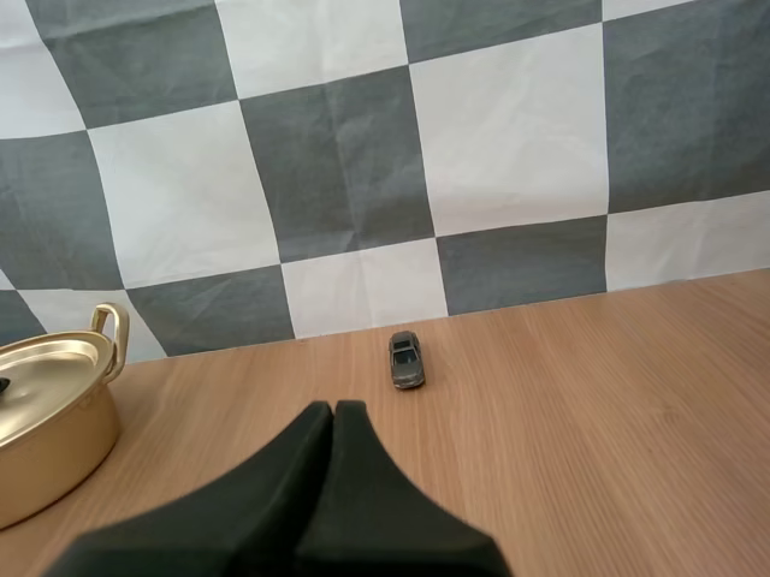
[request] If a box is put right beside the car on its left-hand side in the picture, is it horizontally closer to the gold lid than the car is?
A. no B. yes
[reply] B
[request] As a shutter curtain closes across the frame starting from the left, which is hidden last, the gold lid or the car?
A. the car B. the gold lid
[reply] A
